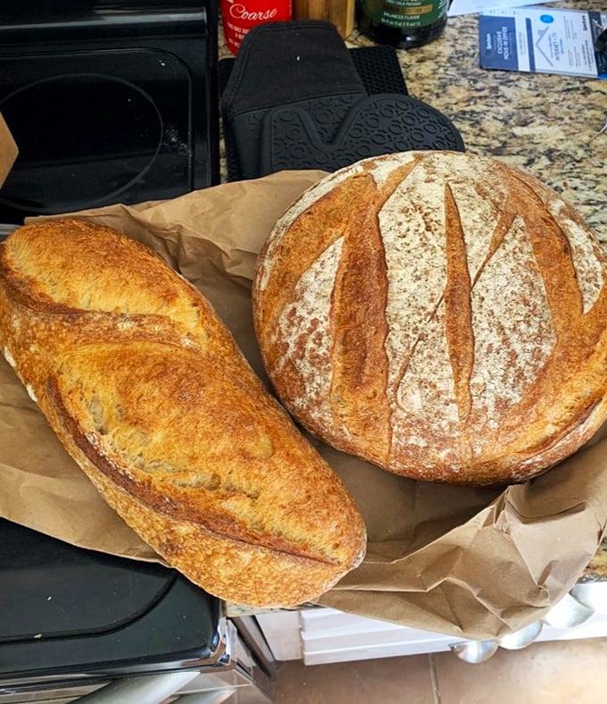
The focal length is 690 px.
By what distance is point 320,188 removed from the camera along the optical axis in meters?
0.75

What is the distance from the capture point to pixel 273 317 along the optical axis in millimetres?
699

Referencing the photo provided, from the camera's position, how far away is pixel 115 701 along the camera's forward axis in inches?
26.0

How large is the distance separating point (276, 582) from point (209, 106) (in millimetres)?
646

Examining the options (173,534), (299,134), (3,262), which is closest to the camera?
(173,534)

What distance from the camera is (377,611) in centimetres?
66

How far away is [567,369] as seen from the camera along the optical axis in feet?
2.09

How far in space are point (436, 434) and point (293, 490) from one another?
141 mm

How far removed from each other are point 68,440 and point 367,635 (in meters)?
0.54

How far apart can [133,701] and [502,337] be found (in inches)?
19.1

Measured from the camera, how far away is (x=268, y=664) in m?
1.14

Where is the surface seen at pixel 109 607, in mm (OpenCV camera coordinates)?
(-178, 234, 631)

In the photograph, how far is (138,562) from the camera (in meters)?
0.65

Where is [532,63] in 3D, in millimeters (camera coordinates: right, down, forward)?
(352, -443, 1059)

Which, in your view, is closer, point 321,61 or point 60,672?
point 60,672

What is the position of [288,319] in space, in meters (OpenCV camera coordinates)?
(-0.01, -0.03, 0.68)

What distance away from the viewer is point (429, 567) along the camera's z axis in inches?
25.5

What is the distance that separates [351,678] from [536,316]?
0.95m

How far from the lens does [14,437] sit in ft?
2.29

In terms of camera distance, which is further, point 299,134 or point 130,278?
point 299,134

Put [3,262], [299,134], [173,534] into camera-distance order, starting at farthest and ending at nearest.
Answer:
[299,134], [3,262], [173,534]

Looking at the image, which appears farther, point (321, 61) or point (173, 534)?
point (321, 61)

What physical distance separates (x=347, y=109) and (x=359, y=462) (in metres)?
0.49
